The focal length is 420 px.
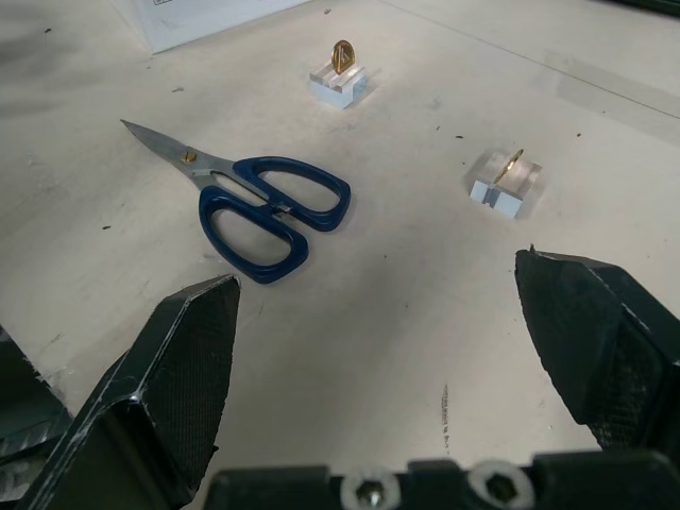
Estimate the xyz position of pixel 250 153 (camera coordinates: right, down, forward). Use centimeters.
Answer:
(-5.6, -6.5, 27.1)

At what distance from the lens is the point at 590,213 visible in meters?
0.249

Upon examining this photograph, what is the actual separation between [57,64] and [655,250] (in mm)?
433

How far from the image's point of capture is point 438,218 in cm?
24.5

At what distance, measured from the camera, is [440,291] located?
0.715ft

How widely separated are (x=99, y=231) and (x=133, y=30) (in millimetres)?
218

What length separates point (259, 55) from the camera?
13.18 inches

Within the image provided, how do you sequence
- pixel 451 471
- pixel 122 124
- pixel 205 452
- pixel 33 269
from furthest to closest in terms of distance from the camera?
pixel 122 124, pixel 33 269, pixel 205 452, pixel 451 471

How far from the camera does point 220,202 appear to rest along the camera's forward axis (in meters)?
0.243

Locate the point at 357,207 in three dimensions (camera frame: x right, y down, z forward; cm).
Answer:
(1.2, -2.7, 24.9)

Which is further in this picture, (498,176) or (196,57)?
(196,57)

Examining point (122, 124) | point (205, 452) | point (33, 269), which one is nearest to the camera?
point (205, 452)

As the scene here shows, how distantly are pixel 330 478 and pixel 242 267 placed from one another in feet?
0.564

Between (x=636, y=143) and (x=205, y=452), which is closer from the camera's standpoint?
(x=205, y=452)

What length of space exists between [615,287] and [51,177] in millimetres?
295

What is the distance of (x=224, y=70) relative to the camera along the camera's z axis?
0.322 metres

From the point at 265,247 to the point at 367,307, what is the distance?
0.065m

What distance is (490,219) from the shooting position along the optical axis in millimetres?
246

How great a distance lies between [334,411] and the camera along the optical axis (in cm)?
18.3

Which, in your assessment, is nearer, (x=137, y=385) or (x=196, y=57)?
(x=137, y=385)

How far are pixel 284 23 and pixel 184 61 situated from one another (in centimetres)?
9.5

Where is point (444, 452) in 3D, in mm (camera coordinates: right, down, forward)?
(46, 84, 176)

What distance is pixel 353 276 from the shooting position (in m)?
0.221
